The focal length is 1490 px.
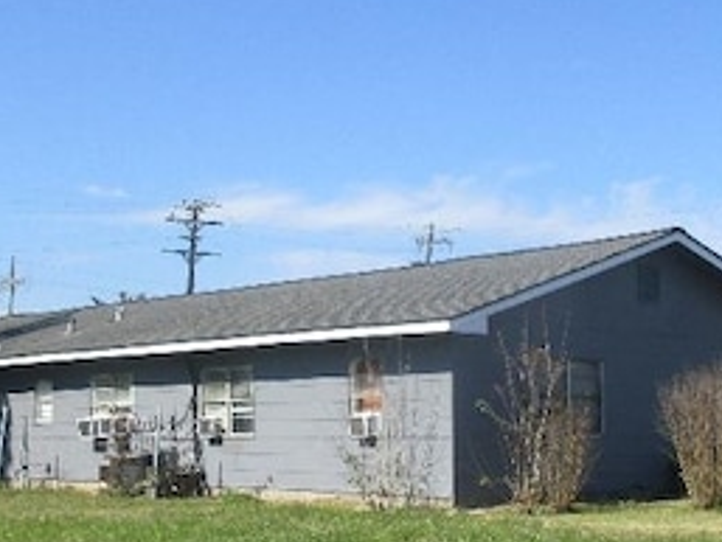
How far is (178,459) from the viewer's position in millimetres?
23848

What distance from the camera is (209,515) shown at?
1782cm

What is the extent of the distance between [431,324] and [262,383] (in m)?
4.19

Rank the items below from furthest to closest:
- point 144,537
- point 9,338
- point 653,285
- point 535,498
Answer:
point 9,338 > point 653,285 > point 535,498 > point 144,537

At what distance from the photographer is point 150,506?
20032 mm

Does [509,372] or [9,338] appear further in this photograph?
[9,338]

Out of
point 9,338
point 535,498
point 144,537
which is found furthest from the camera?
point 9,338

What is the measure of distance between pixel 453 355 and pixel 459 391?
0.49m

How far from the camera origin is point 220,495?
2253 centimetres

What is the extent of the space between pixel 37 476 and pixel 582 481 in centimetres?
1133

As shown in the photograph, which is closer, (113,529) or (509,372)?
(113,529)

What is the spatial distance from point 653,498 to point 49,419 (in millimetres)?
11397

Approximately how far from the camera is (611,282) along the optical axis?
73.2ft

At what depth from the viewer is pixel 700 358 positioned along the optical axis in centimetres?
2405

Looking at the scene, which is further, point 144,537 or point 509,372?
point 509,372

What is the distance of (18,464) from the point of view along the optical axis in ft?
92.0

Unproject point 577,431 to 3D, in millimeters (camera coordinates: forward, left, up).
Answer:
(19922, -2892, -2148)

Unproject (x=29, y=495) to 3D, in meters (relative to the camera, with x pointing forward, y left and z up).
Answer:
(23.65, 5.30, -3.60)

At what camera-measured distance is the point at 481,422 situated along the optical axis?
66.1 ft

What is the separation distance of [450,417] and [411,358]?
42.6 inches

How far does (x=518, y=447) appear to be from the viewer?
20.1 metres

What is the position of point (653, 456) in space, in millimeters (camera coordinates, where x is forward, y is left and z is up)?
(22813, -4470, -2846)

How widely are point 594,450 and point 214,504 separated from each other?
18.4 feet
